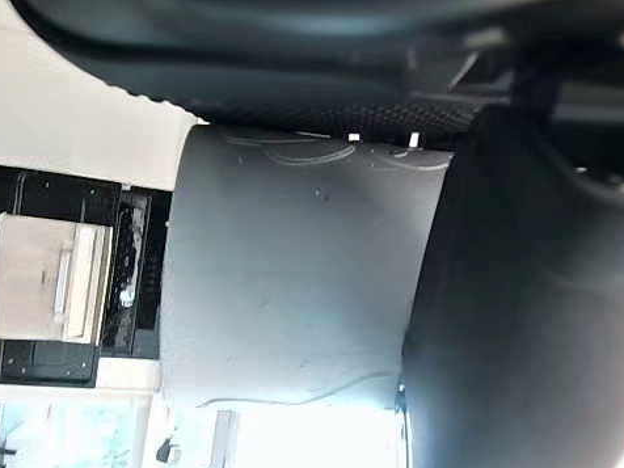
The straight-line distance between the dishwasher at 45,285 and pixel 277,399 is 109.6 cm.
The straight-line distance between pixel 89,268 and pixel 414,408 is 108.6 cm.
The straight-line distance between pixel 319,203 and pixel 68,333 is 111.1 cm.
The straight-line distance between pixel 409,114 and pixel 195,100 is 3.6 cm.
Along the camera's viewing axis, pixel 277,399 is 7.9 cm out.
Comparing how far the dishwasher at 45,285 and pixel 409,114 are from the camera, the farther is the dishwasher at 45,285.
